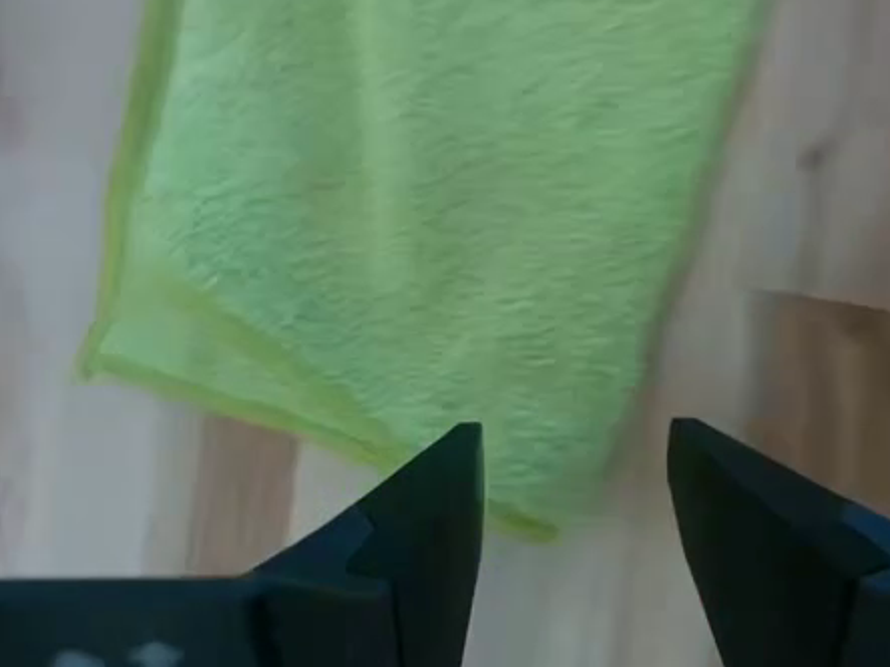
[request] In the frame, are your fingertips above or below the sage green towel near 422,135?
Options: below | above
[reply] below
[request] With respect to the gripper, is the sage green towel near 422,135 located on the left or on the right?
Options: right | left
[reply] left
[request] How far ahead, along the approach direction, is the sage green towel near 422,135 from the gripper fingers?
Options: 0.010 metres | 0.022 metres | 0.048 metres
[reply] 0.048 metres
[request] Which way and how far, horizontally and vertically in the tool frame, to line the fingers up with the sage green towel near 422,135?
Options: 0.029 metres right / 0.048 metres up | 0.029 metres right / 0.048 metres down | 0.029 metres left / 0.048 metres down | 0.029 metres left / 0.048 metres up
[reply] 0.029 metres left / 0.048 metres up
